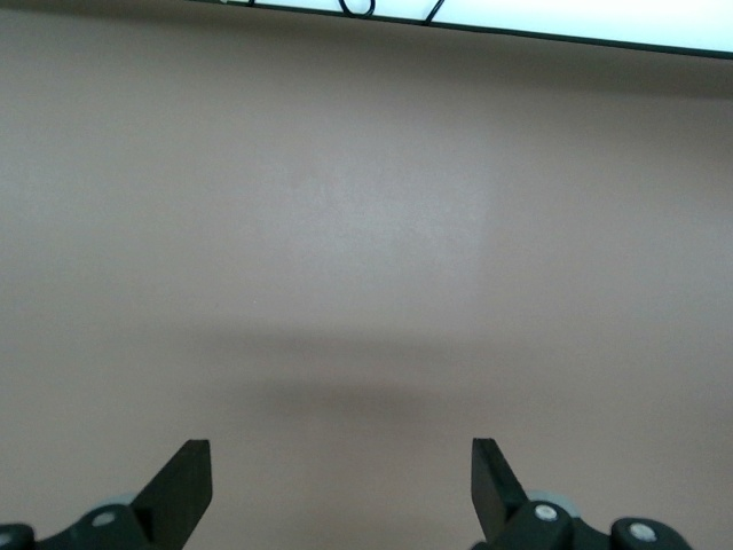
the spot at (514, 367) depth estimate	0.559 m
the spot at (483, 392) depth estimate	0.559 m
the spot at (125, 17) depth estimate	0.538 m
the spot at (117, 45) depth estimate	0.539 m
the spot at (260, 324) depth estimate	0.552 m
